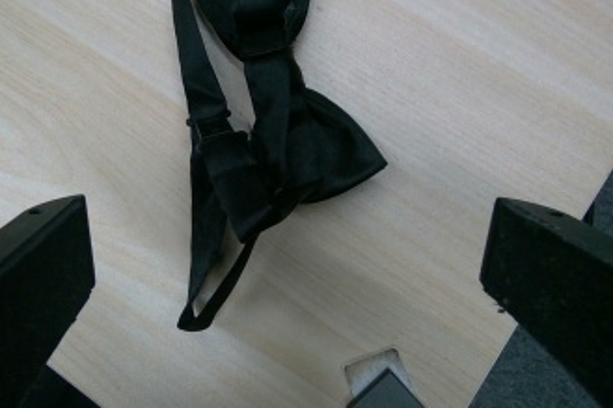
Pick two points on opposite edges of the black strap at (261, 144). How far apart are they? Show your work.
Physical span ~ 6.1 cm
Edges: (192, 146), (371, 142)
Span in the image = sqrt((371 - 192)**2 + (146 - 142)**2) = 179 px
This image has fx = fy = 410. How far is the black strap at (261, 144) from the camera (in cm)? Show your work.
Depth = focal length * physical span / span in the image = 410 * 6.1 / 179 = 14.0 cm
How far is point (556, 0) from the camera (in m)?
0.151
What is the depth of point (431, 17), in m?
0.154
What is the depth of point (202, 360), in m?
0.145
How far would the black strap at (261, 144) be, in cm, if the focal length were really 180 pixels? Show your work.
Depth = focal length * physical span / span in the image = 180 * 6.1 / 179 = 6.1 cm
